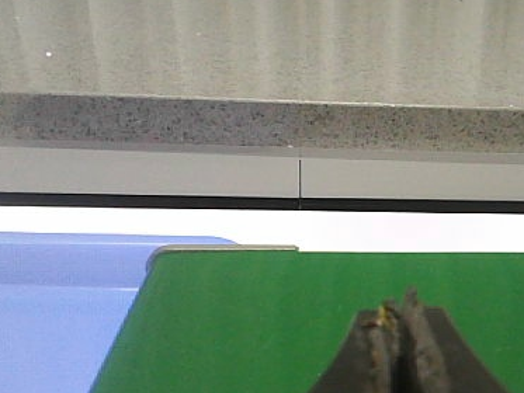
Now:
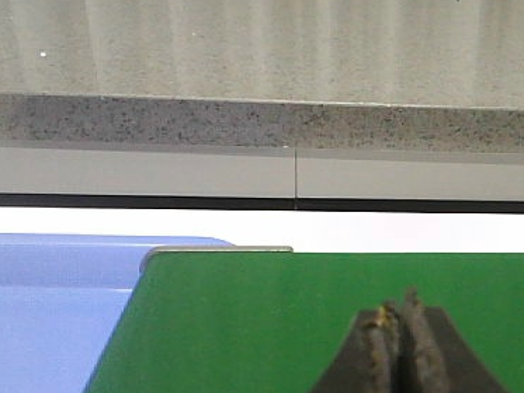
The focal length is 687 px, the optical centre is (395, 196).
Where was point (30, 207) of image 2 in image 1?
[35, 206]
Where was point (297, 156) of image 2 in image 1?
[301, 156]
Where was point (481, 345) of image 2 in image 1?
[485, 345]
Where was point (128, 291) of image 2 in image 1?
[134, 290]
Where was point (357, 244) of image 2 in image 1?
[361, 244]
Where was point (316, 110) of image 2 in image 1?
[321, 109]
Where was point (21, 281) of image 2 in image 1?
[27, 280]
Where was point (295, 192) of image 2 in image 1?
[299, 192]
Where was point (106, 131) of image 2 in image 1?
[111, 130]
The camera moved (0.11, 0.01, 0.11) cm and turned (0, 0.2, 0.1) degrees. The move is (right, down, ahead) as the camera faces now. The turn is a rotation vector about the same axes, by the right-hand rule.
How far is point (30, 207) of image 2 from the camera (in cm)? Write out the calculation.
Match in image 1: (35, 206)
Lens distortion: small
With the camera's turn undone = (35, 206) rotated by (0, -0.2, -0.1) degrees = (32, 207)
Disparity in x = 32 − 30 = 2 px, too small to triangulate
Depth ≈ 56.7 cm
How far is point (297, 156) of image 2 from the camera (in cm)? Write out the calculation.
Match in image 1: (301, 156)
Lens distortion: small
With the camera's turn undone = (301, 156) rotated by (0, -0.2, -0.1) degrees = (298, 156)
Disparity in x = 298 − 297 = 1 px, too small to triangulate
Depth ≈ 56.0 cm
